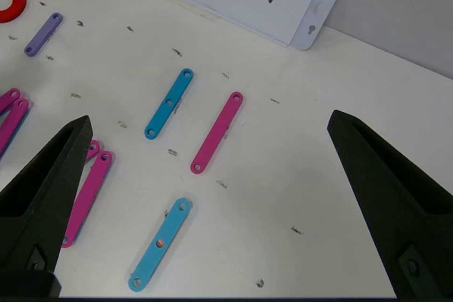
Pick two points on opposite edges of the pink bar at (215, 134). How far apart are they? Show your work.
Real size: about 13.0 cm
Opposite edges: (194, 173), (239, 92)
Size in the image = sqrt((239 - 194)^2 + (173 - 92)^2) = 93 px
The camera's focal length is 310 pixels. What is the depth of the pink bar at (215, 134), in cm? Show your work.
Depth = focal length * real size / size in the image = 310 * 13.0 / 93 = 43.3 cm
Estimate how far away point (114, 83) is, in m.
0.46
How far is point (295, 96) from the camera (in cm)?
42.9
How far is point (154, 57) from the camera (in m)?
0.47
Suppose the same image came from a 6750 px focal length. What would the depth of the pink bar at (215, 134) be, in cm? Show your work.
Depth = focal length * real size / size in the image = 6750 * 13.0 / 93 = 943.5 cm
